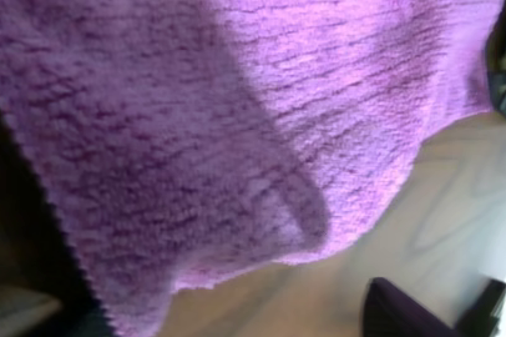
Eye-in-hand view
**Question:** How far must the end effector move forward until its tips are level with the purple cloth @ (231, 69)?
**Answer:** 34 millimeters

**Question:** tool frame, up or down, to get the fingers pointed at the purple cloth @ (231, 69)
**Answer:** up

